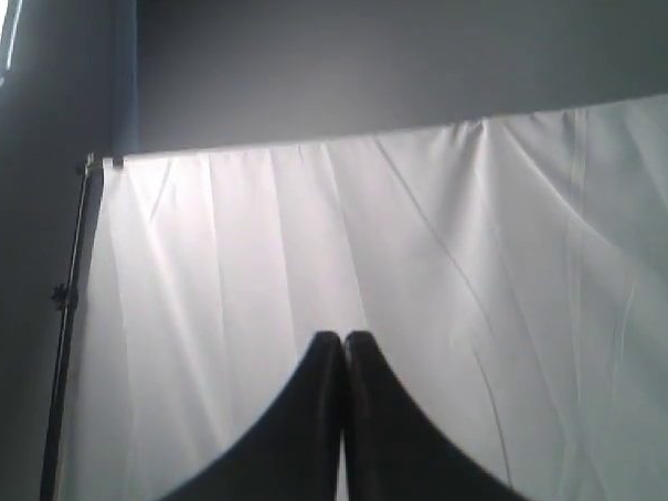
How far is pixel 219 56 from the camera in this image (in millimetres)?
1290

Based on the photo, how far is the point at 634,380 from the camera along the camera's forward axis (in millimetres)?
868

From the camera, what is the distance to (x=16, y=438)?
2.387 feet

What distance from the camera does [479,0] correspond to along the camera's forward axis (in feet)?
4.200

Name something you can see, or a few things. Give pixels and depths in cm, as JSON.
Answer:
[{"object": "dark stand pole", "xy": [63, 336], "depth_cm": 82.6}]

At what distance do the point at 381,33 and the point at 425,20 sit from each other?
0.110 m

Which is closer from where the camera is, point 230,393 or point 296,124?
point 230,393

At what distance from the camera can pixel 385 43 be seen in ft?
4.185

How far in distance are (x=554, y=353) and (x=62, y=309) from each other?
2.516 ft

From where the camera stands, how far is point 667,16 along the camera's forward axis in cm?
121.2

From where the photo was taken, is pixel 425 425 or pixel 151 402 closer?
pixel 425 425

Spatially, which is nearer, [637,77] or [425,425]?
[425,425]

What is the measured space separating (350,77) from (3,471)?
98.8 cm

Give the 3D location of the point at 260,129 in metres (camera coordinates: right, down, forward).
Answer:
(-0.168, -0.275, 1.226)

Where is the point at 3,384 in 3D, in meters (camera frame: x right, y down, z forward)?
(-0.418, 0.169, 0.709)

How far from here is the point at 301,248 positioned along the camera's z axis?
34.86 inches

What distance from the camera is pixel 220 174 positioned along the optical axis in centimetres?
93.1

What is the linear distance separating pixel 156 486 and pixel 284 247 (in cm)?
38.7
